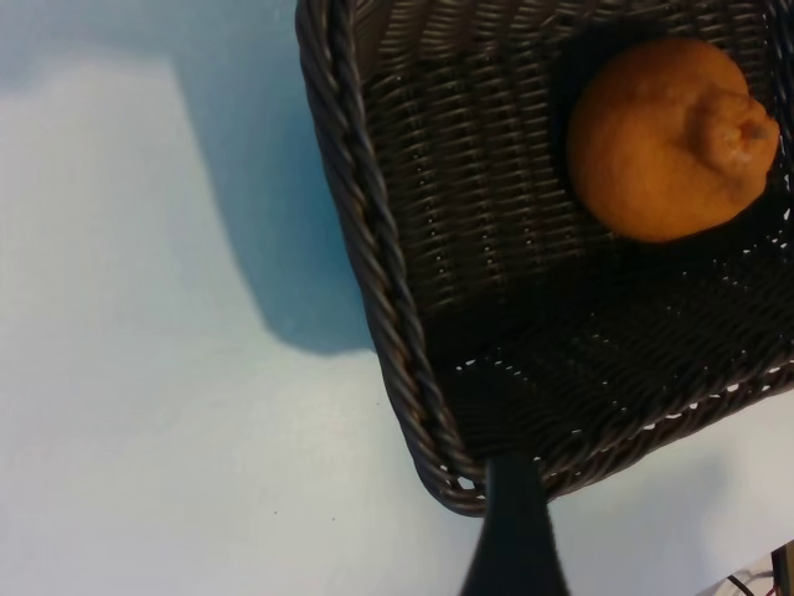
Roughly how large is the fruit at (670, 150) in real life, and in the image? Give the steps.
Real size ≈ 9.1 cm
Edges: (611, 61), (720, 224)
Apparent size = √((720 − 611)² + (224 − 61)²) = 196 px
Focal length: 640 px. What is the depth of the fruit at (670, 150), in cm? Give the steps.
Distance from the camera = focal length × real size / apparent size = 640 × 9.1 / 196 = 29.7 cm
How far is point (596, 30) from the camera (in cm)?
31.3
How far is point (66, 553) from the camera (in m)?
0.289
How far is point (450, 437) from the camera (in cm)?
23.3
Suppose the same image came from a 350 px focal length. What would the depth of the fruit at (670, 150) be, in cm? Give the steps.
Distance from the camera = focal length × real size / apparent size = 350 × 9.1 / 196 = 16.2 cm
